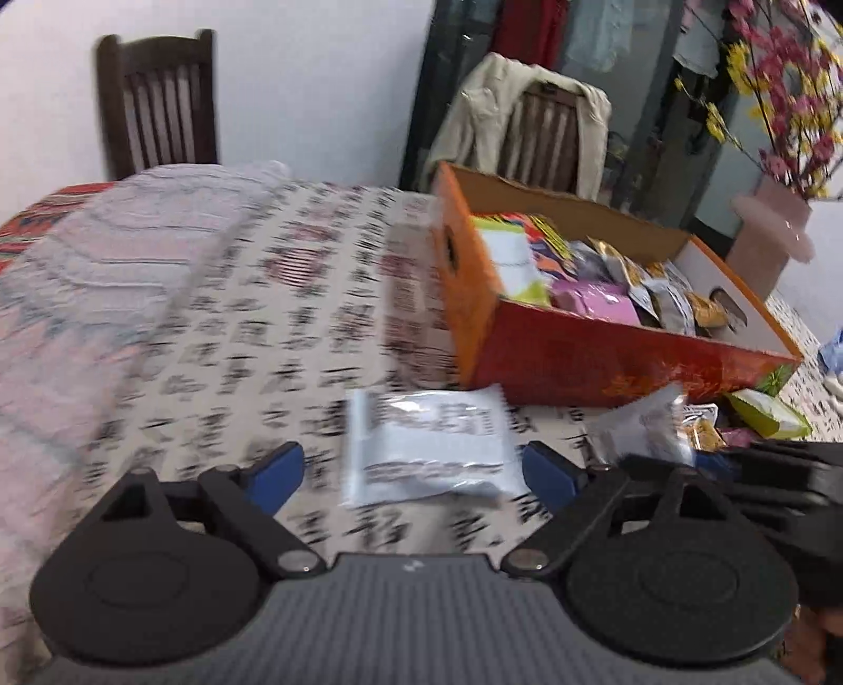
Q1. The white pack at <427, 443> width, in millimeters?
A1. 51 mm

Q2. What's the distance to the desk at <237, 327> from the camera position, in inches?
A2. 9.0 in

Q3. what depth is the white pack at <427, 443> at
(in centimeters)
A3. 17.5 cm

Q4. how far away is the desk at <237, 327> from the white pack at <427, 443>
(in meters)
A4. 0.139 m

